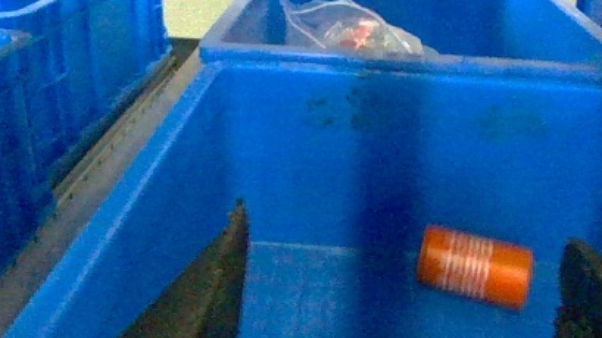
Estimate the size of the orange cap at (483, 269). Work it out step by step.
True span ≈ 7.6 cm
Endpoints: (420, 254), (530, 281)
Span in pixels = √((530 - 420)² + (281 - 254)²) = 113 px
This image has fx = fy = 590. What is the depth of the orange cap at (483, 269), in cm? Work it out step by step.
Depth = focal length × true span / span in pixels = 590 × 7.6 / 113 = 39.7 cm
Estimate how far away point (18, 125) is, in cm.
46.1
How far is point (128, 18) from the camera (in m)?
0.74
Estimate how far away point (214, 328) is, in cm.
7.8
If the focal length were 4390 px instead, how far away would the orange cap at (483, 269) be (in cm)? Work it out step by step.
Depth = focal length × true span / span in pixels = 4390 × 7.6 / 113 = 295.3 cm
